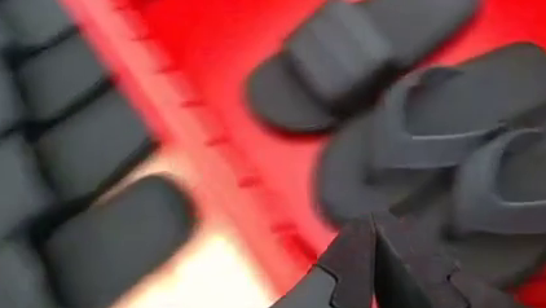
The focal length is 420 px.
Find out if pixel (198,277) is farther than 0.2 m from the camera Yep
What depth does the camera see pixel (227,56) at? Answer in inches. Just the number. 19.0
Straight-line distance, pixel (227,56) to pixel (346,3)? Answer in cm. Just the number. 14.7
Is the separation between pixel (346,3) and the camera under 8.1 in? Nope
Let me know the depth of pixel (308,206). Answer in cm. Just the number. 40.9
